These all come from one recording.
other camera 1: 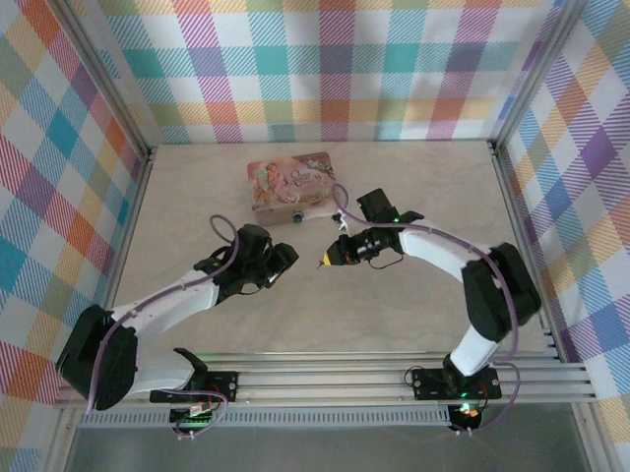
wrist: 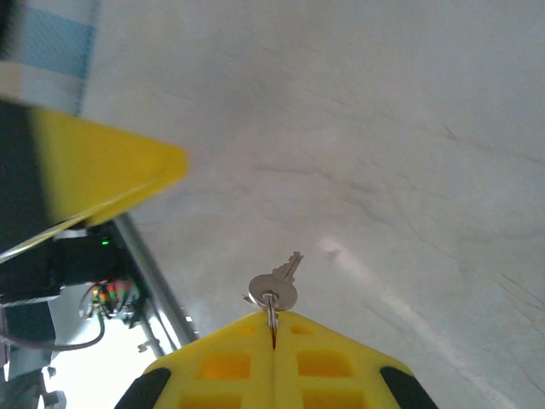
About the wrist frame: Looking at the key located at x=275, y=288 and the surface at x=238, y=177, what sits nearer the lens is the key located at x=275, y=288.
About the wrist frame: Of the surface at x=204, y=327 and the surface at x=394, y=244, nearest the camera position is the surface at x=394, y=244.
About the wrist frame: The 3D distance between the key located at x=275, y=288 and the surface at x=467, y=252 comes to 103 mm.
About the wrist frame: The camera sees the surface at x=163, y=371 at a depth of 63 mm.
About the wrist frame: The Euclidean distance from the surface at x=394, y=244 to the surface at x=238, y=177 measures 134 mm.
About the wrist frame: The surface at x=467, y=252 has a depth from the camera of 151 mm.
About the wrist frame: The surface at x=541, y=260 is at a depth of 133 mm.
